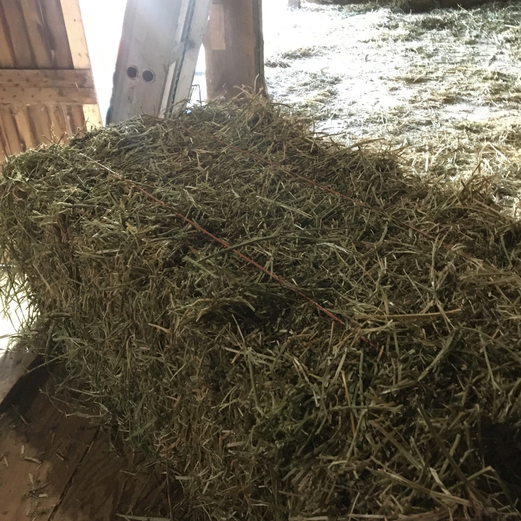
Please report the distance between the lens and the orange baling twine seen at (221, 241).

roughly 111.0 cm

